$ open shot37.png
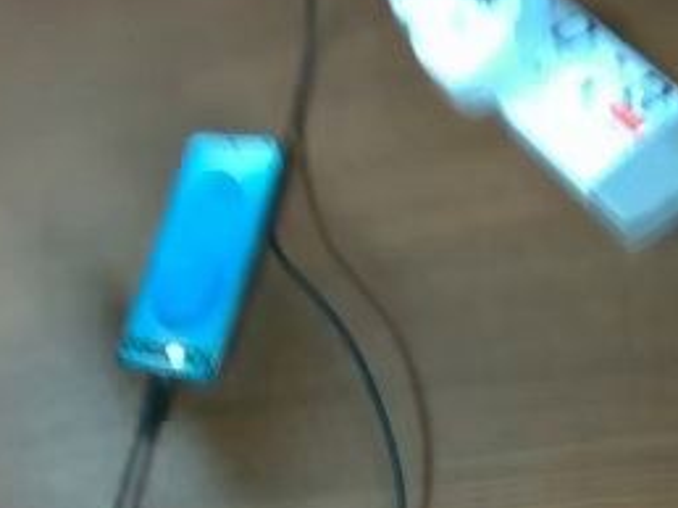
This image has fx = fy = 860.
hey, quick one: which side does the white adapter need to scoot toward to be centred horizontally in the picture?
Left.
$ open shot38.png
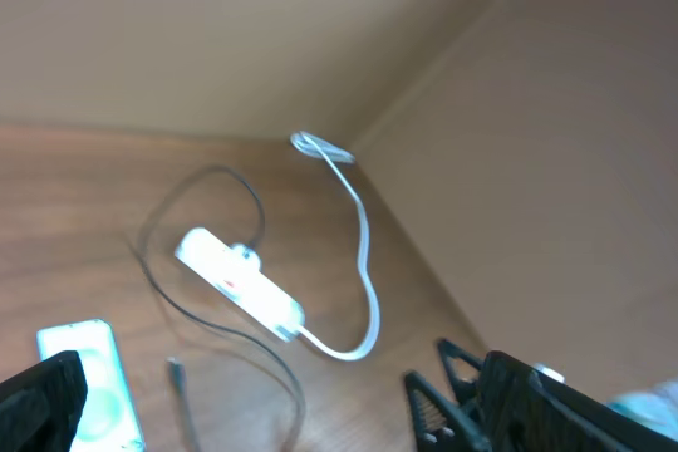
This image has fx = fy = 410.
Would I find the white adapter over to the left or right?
Left.
